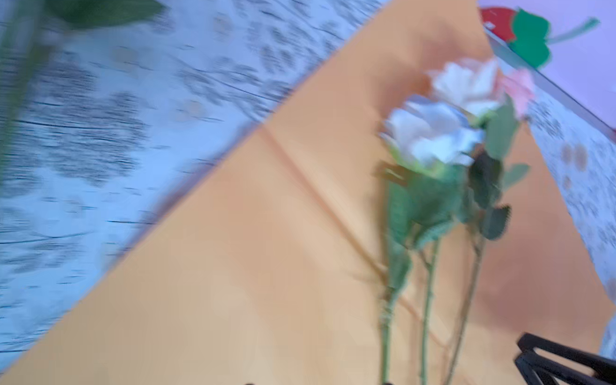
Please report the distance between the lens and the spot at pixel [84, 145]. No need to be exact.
194 millimetres

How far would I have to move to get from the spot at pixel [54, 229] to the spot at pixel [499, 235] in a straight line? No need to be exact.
378 millimetres

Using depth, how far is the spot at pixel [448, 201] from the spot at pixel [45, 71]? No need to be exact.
294 millimetres

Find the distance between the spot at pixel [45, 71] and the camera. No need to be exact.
190 millimetres

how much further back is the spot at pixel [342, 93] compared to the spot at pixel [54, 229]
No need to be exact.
90 millimetres

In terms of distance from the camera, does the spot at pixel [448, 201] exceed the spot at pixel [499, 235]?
No

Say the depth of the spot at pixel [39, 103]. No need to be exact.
187 millimetres

